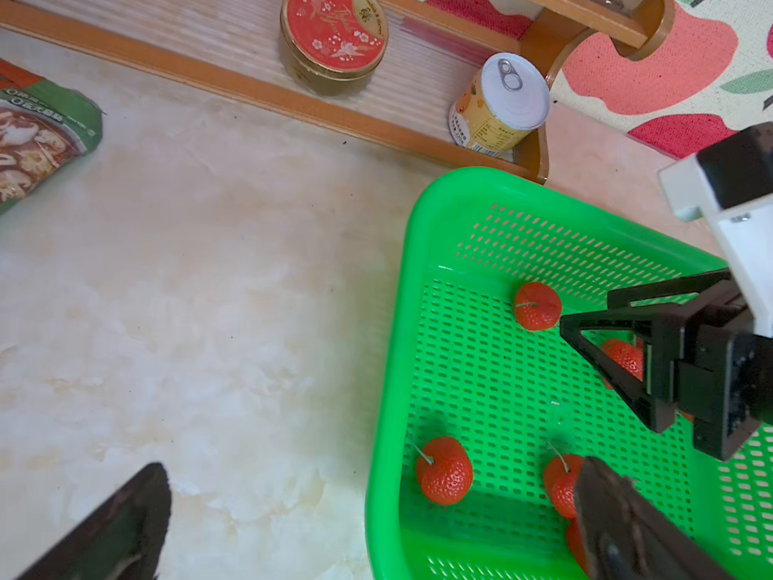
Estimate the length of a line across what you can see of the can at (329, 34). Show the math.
Physical size ≈ 9.7 cm
Edges: (281, 33), (388, 36)
Size in the image = √((388 - 281)² + (36 - 33)²) = 107 px
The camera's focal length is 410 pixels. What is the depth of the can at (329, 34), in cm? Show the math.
Depth = focal length · physical size / size in the image = 410 · 9.7 / 107 = 37.2 cm
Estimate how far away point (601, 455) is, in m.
0.342
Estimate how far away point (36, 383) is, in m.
0.247
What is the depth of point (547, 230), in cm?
31.1
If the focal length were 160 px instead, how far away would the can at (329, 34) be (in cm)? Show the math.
Depth = focal length · physical size / size in the image = 160 · 9.7 / 107 = 14.5 cm
